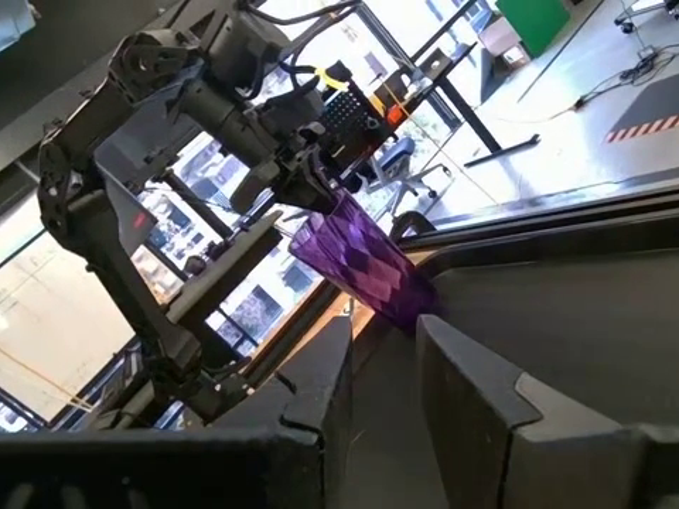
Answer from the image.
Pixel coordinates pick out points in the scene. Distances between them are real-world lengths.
1. Distance from the spot at pixel (354, 85) to the spot at pixel (144, 289)? Tell me briefly.
Approximately 7.5ft.
2. How far is the spot at pixel (490, 40) from me, looking through this camera? Answer in a sentence.
It's about 13.7ft away.
3. What depth would a depth sensor at the camera report for the spot at pixel (211, 345)? Answer in a sentence.
The spot at pixel (211, 345) sits about 3.7ft away.
